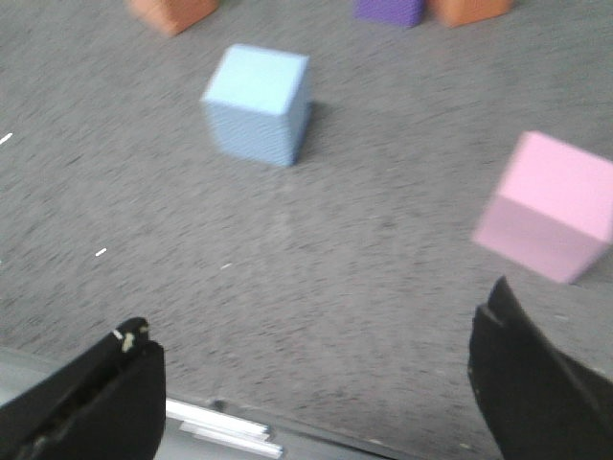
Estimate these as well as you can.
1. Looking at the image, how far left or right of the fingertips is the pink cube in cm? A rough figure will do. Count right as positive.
14
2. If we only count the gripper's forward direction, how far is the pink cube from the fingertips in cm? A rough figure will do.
16
